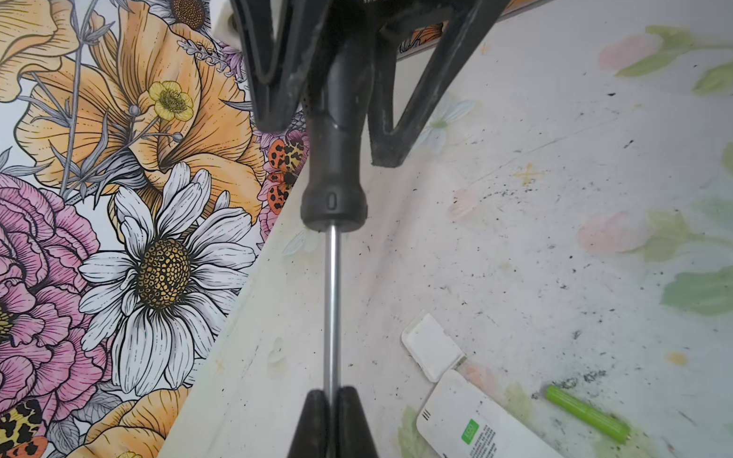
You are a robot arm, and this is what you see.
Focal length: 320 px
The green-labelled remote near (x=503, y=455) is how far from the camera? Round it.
About 22cm
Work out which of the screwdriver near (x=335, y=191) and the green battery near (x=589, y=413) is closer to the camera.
The screwdriver
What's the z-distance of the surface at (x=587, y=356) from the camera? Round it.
About 24cm
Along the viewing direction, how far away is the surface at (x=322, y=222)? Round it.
About 9cm
